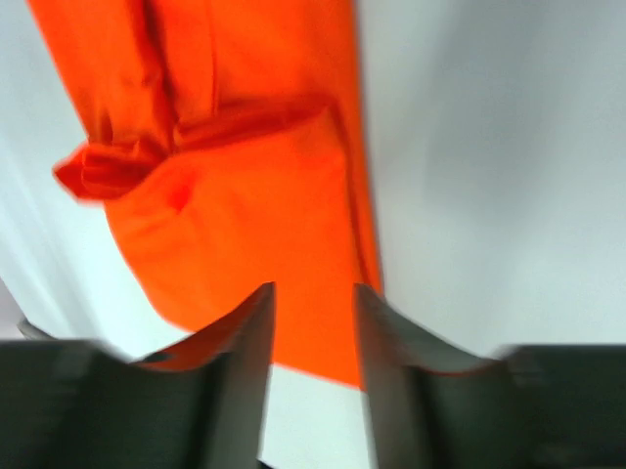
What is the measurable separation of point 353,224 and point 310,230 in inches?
1.09

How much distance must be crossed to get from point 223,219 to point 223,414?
0.184 m

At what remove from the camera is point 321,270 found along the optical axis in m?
0.232

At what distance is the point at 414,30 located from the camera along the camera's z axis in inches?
6.13

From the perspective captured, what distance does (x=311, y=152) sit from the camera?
0.191m

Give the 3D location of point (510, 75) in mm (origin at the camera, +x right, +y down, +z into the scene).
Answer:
(76, -67, 149)

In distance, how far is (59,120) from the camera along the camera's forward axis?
32.5cm

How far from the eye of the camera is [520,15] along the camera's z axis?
0.137 metres

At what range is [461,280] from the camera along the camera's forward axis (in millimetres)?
207

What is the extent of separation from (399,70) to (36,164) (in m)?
0.399

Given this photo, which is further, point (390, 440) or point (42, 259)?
point (42, 259)

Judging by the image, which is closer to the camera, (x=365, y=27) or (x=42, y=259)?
(x=365, y=27)

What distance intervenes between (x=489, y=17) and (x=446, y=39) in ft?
0.056

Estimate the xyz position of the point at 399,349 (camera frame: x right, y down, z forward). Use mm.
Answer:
(18, 24, 84)

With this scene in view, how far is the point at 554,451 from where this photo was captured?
0.116 feet

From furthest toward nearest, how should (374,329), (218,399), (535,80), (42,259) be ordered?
(42,259)
(535,80)
(374,329)
(218,399)

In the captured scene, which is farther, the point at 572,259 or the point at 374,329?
the point at 572,259

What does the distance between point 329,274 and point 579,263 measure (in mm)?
129

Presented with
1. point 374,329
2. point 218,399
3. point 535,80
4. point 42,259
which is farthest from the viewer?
point 42,259

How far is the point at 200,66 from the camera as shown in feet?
0.667

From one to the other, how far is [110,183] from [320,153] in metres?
0.160

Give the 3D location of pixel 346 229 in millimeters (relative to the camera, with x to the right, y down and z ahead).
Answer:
(15, -7, 209)

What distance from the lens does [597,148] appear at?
0.146 metres
